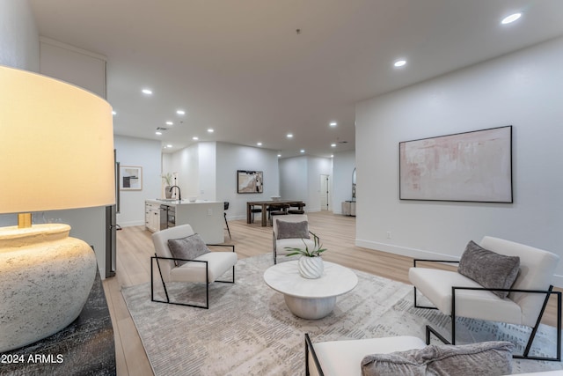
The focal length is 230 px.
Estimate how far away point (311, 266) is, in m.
2.35
